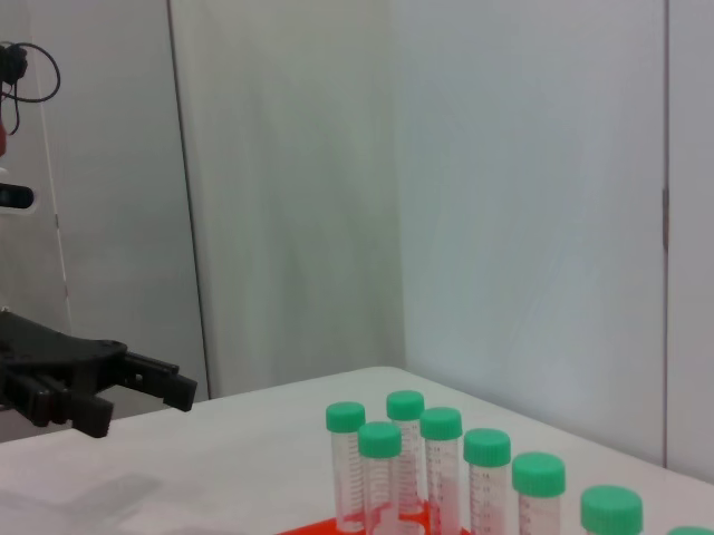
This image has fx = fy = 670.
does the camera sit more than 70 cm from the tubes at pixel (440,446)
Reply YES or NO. NO
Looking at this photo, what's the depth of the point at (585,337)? 61.0 cm
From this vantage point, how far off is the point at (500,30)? 64.6 cm
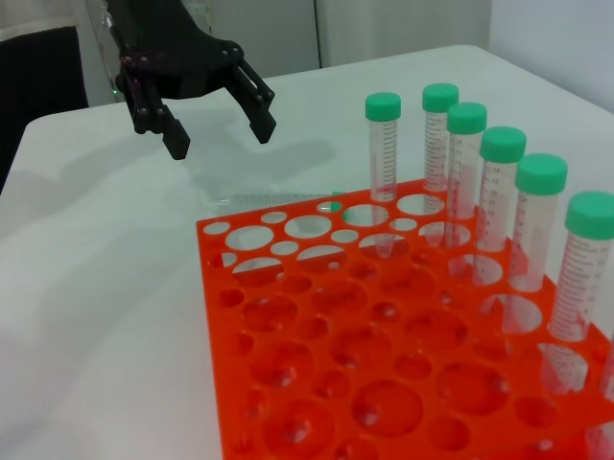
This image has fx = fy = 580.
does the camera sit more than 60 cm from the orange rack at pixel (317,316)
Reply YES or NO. NO
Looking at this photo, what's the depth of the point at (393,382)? 25.1 cm
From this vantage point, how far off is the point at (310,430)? 23.8 cm
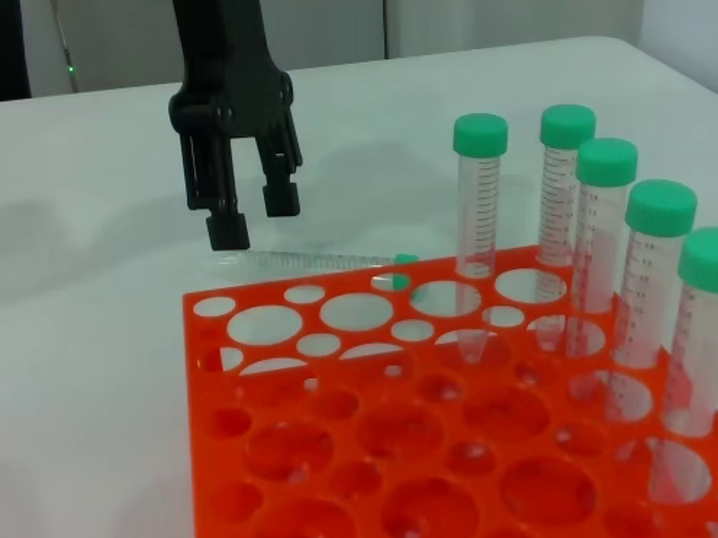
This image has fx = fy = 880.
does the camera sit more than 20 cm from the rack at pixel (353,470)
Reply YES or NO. YES
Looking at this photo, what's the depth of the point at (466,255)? 35.6 cm
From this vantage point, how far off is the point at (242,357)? 32.7 cm
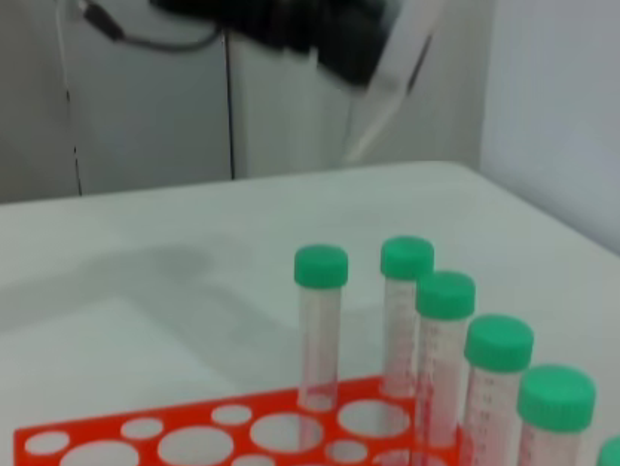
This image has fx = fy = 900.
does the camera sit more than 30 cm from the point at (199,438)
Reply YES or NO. YES
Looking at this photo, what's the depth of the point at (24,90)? 187.5 cm
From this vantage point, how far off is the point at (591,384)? 25.9 cm
